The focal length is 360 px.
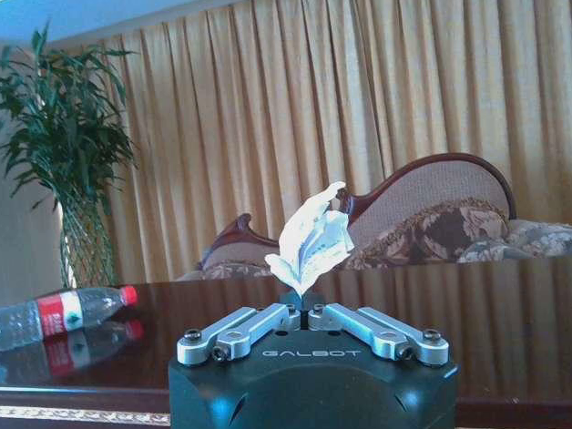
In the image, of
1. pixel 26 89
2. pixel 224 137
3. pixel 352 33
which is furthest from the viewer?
pixel 224 137

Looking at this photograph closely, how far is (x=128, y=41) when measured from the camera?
106.34 inches

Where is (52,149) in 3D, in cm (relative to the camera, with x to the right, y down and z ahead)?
(-132.3, -36.7, 198.4)

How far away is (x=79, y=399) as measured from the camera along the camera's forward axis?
38.1 centimetres

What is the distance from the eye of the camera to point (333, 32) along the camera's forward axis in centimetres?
233.5

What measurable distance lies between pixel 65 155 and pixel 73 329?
1.815 meters

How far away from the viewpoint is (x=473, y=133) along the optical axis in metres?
2.252

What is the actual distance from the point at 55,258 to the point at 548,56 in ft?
12.214

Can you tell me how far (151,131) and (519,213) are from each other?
2607 millimetres

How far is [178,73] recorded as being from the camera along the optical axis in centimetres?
262.5

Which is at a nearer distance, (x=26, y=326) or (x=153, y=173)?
(x=26, y=326)

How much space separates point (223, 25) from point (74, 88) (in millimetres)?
1093

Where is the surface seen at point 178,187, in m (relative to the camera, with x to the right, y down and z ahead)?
(-0.826, -0.209, 2.713)

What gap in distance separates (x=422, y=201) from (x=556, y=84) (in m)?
1.236

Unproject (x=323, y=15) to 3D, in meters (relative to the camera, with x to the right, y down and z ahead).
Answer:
(0.249, -1.320, 2.350)

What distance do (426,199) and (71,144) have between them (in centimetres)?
196.6

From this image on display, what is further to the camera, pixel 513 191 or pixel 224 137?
pixel 224 137

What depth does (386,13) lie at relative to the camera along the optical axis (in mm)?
2282

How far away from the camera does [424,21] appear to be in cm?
224.2

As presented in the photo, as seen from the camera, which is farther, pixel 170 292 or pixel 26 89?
pixel 26 89

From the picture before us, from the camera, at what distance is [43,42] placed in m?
1.928

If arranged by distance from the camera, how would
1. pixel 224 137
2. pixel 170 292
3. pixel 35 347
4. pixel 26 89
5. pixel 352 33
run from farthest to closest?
1. pixel 224 137
2. pixel 352 33
3. pixel 26 89
4. pixel 170 292
5. pixel 35 347

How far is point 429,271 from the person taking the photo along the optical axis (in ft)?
2.125
